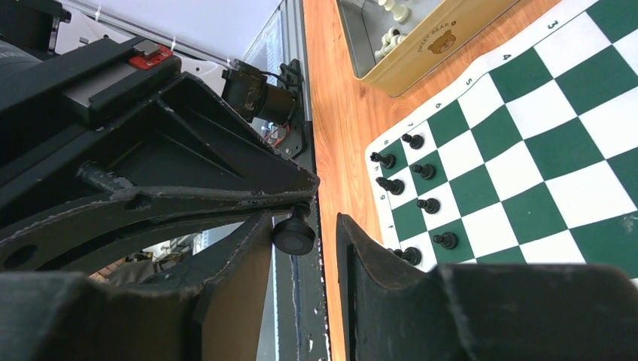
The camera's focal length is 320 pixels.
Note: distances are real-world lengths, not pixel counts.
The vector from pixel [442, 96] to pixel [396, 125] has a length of 62 millimetres.
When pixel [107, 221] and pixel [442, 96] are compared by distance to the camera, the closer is pixel [107, 221].
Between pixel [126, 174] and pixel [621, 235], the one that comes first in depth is pixel [126, 174].
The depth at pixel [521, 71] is 269 millimetres.
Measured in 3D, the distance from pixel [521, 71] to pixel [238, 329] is 297 millimetres.
